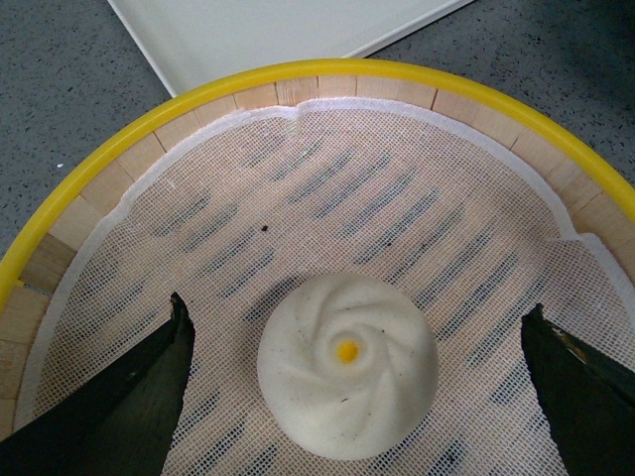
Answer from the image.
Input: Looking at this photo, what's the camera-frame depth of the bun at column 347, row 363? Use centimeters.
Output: Approx. 11.0 cm.
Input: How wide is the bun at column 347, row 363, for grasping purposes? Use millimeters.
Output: Approx. 54 mm.
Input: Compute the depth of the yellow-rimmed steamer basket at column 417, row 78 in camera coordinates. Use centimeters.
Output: Approx. 15.3 cm.
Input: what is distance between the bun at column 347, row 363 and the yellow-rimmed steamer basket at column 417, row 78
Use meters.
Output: Approx. 0.111 m.
